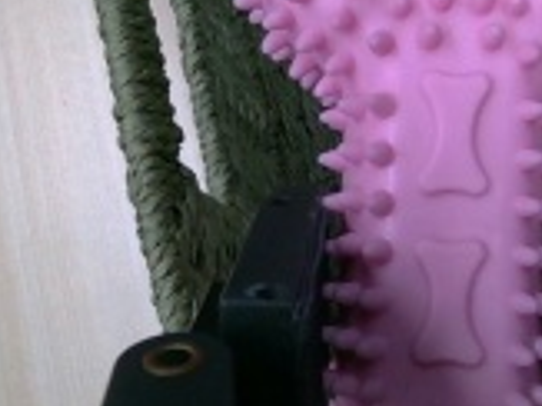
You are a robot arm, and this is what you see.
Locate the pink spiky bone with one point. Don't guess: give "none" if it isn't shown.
(x=447, y=221)
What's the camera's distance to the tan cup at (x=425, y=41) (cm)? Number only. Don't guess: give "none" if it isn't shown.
none
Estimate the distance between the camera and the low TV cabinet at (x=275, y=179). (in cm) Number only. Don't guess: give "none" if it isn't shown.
none
